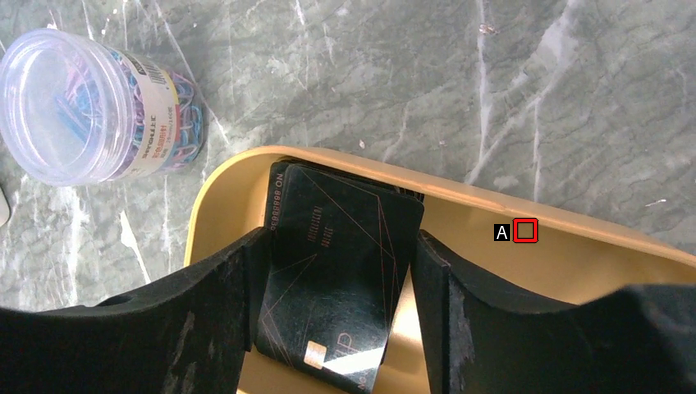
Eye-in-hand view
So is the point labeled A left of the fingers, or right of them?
right
